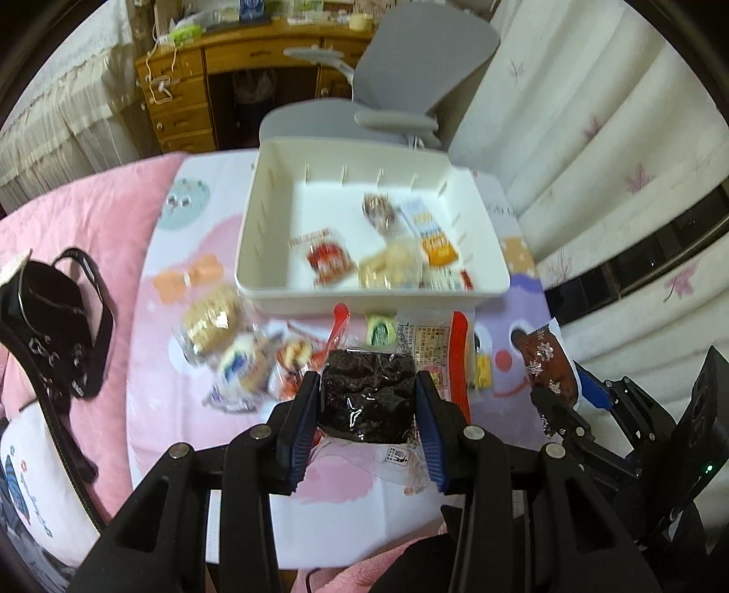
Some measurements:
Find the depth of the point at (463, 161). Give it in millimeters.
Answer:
632 millimeters or so.
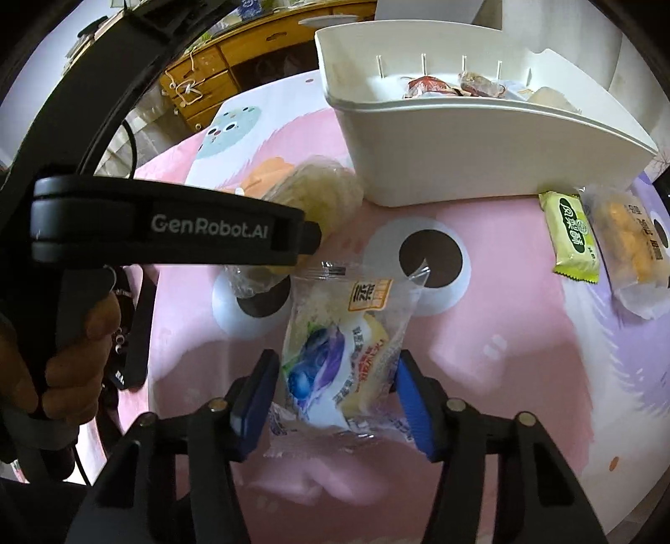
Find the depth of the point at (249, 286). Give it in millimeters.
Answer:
147 millimeters or so.
